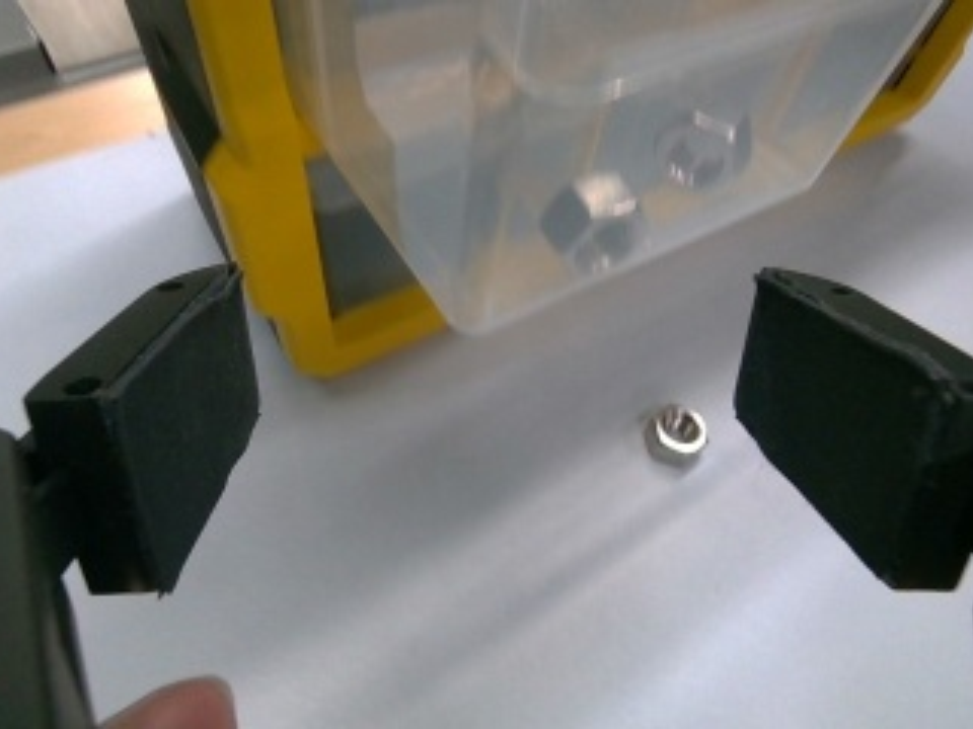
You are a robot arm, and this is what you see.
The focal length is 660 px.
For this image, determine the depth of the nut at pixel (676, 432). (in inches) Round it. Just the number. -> 10
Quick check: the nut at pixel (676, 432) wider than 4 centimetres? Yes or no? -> No
